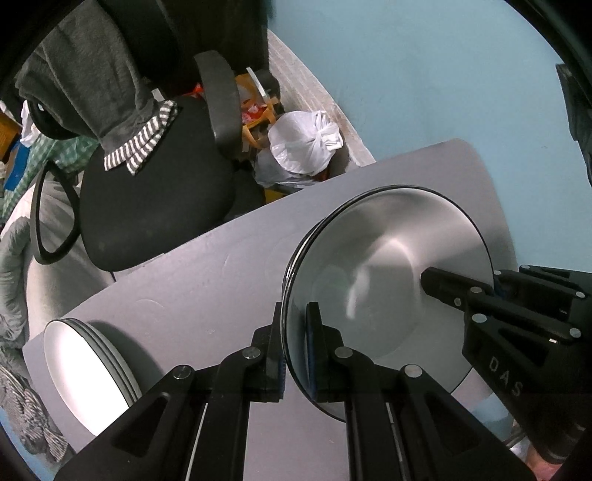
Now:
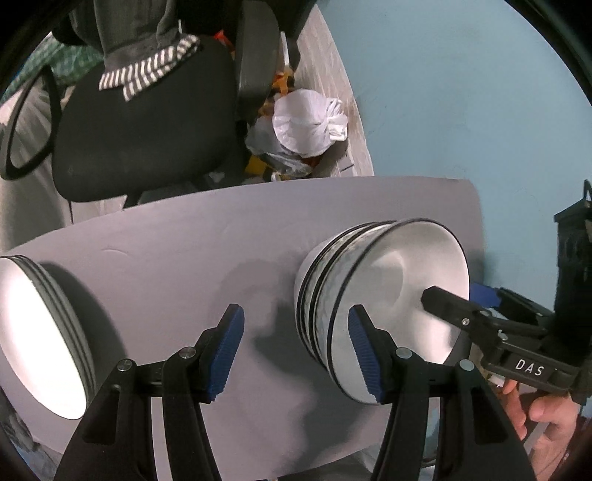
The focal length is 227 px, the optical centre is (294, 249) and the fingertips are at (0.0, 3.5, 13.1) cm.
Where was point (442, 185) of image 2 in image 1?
[429, 153]
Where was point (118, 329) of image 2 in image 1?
[158, 364]
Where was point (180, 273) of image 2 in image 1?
[199, 306]
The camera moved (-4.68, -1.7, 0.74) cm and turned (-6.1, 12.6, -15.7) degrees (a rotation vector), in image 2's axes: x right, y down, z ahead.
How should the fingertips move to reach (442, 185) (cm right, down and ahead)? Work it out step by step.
In image 1: (429, 153)
Lens distortion: large, but it mostly cancels out here
Corrected for the turn = (429, 153) rotated by (6.1, -12.6, 15.7) degrees = (394, 167)
Parallax in x = 394 - 442 = -48 px
Pixels from centre = 394 - 294 = 100 px
Depth = (focal length * move right - pixels from centre * move ahead) / parallax = (227 * (-4.68) - 100 * 0.74) / (-48) = (-1062.36 - 74) / (-48) = -1136.36 / (-48) = 23.7 cm
Right of the camera: about 18.9 cm
Down from the camera: about -8.2 cm
Offset = (right, down, depth) - fingertips = (18.9, -8.2, 23.7) - (0.0, 3.5, 13.1) = (18.9, -11.7, 10.6) cm
Between the fingers? no
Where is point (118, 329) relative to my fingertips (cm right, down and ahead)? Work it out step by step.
In image 1: (158, 364)
Lens distortion: large, but it mostly cancels out here
Corrected for the turn = (158, 364) rotated by (6.1, -12.6, 15.7) degrees = (58, 300)
Parallax in x = 58 - 118 = -60 px
Pixels from centre = 58 - 294 = -236 px
Depth = (focal length * move right - pixels from centre * move ahead) / parallax = (227 * (-4.68) - (-236) * 0.74) / (-60) = (-1062.36 - (-174.64)) / (-60) = -887.72 / (-60) = 14.8 cm
Right of the camera: about -15.8 cm
Down from the camera: about 7.2 cm
Offset = (right, down, depth) - fingertips = (-15.8, 7.2, 14.8) - (0.0, 3.5, 13.1) = (-15.8, 3.7, 1.7) cm
Between the fingers? no
